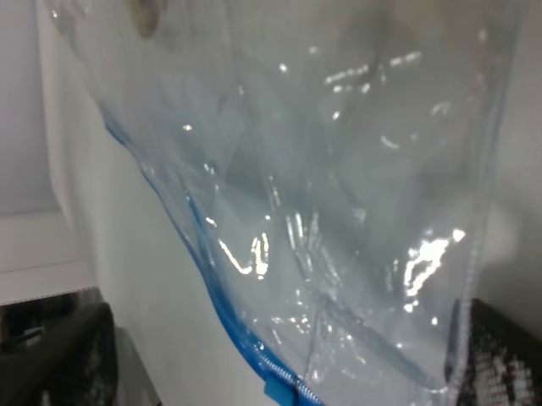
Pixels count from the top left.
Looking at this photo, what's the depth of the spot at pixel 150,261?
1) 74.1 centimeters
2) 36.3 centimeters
2) 36.3 centimeters
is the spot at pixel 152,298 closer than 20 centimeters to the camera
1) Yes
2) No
2) No
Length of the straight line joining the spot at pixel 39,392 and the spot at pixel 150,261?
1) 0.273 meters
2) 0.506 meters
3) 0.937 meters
1) 0.273 meters
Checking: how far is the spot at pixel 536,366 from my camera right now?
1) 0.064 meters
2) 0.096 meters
2) 0.096 meters
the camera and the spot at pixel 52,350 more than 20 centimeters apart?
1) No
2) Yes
1) No
